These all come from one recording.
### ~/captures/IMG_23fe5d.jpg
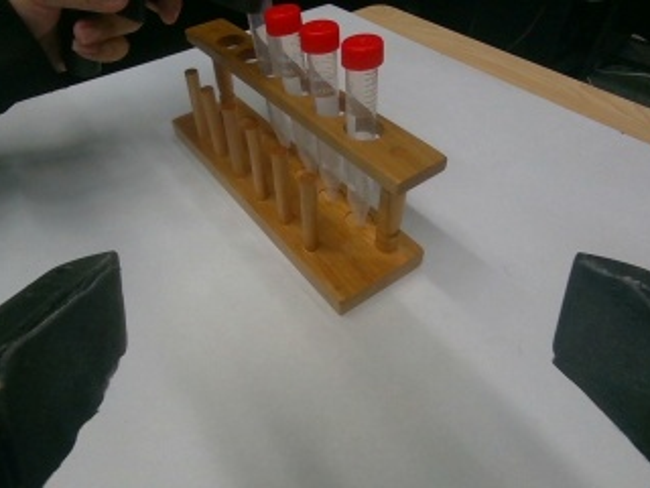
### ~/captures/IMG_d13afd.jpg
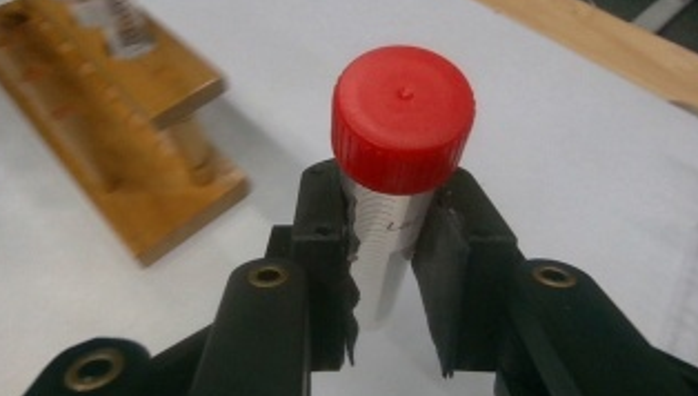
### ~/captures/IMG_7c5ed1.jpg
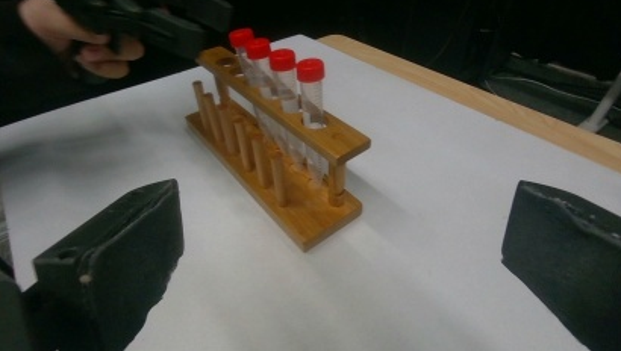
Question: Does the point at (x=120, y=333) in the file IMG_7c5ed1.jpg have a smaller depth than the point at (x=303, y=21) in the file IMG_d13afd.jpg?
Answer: yes

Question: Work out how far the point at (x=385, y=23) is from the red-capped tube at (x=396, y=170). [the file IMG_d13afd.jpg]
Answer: 31.5 cm

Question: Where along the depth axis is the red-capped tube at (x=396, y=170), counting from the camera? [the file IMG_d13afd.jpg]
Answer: 6.9 cm

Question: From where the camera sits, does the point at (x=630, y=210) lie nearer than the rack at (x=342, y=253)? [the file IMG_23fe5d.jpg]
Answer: no

